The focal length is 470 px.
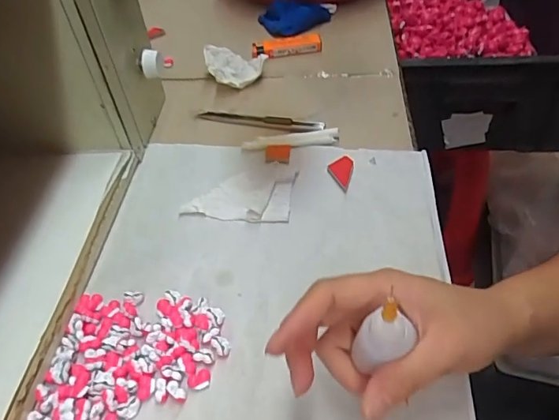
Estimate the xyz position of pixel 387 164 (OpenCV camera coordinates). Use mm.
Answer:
(94, -39, 410)

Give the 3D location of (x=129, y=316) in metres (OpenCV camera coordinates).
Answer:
(-0.104, 0.074, 0.321)

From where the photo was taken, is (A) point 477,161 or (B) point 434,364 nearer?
(B) point 434,364

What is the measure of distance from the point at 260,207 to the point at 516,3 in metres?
0.990

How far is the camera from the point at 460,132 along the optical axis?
733 millimetres

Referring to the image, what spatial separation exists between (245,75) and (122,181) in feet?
0.643

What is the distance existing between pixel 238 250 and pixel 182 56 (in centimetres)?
56.2

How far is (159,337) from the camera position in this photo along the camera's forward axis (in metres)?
0.309

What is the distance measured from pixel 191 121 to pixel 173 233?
0.508 feet

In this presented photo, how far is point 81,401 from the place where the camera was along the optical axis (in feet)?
0.919

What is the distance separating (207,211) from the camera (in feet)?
1.265

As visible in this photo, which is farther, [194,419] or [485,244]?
[485,244]

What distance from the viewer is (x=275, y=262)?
35.0cm

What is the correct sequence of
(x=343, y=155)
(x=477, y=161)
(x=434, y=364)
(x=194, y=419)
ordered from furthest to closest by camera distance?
(x=477, y=161)
(x=343, y=155)
(x=194, y=419)
(x=434, y=364)

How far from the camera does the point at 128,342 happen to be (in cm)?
30.7

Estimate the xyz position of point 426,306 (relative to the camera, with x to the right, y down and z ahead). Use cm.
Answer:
(7.4, 4.8, 23.6)

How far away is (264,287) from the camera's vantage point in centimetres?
33.5

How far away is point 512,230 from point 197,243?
84.9cm

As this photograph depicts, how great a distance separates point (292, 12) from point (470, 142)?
35.7 centimetres

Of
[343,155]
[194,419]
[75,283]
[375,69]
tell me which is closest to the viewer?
[194,419]

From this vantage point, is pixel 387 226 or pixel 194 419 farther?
pixel 387 226

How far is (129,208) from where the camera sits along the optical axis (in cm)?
39.8

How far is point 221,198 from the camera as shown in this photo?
39.0 centimetres
